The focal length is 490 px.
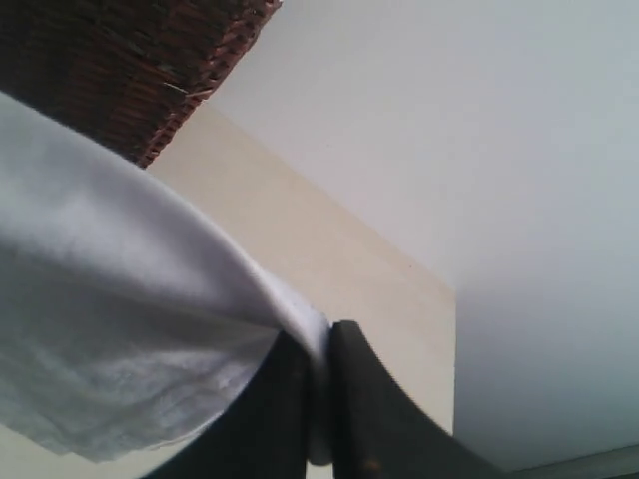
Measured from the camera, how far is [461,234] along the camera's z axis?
30.35 inches

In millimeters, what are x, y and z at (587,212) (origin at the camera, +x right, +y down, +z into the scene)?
(376, -10, 693)

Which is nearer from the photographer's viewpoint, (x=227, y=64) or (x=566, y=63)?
(x=227, y=64)

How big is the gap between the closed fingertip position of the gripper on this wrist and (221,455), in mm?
57

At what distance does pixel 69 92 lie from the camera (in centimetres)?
42.8

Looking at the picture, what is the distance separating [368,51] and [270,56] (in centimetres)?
13.2

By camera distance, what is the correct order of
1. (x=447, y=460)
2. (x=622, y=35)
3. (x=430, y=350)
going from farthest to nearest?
1. (x=430, y=350)
2. (x=622, y=35)
3. (x=447, y=460)

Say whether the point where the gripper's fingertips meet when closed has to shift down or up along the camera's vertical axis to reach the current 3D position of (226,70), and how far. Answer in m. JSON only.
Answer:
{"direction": "up", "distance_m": 0.154}

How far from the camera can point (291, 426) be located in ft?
0.242

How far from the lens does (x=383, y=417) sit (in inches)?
3.01

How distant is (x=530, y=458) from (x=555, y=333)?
497 millimetres

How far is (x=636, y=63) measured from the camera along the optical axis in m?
0.550

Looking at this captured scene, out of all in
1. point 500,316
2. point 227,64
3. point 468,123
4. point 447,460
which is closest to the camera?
point 447,460

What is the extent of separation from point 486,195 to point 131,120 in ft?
1.620

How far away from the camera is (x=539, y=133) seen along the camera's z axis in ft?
2.071

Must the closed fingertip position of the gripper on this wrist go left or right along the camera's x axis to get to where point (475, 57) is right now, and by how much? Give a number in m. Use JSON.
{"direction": "right", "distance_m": 0.185}

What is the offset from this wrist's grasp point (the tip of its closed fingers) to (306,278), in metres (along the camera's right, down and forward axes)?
(-0.017, 0.046, 0.540)

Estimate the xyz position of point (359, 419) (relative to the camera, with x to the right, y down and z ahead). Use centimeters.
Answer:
(0.6, 3.1, 7.6)

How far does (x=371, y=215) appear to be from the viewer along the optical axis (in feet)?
2.600

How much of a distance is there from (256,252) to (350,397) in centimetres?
55.5

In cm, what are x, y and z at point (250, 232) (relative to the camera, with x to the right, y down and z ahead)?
(-8.9, 1.6, 64.3)

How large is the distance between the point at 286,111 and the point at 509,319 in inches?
21.17

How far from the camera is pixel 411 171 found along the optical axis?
71.5cm

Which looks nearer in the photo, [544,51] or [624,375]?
[544,51]

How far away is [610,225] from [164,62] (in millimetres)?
629

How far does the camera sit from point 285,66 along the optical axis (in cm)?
65.3

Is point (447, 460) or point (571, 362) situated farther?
point (571, 362)
